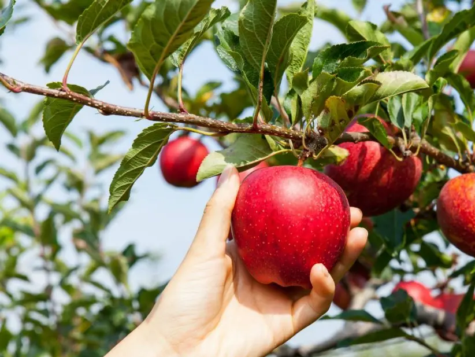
breadth of the red apple at (x=289, y=224): 3 inches
camera-to-red apple at (x=289, y=224) distance: 24 inches
